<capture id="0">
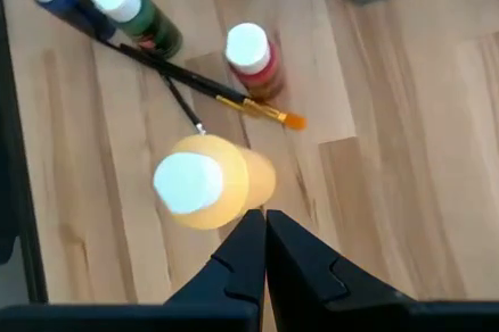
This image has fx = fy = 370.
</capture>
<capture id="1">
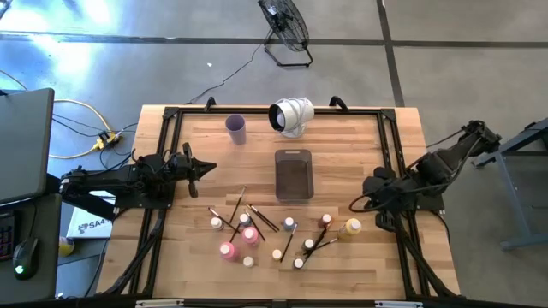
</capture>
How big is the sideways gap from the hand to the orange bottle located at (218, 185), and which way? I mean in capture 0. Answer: 1.8 cm to the left, more or less.
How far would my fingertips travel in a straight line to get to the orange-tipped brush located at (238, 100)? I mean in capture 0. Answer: Roughly 22.7 cm.
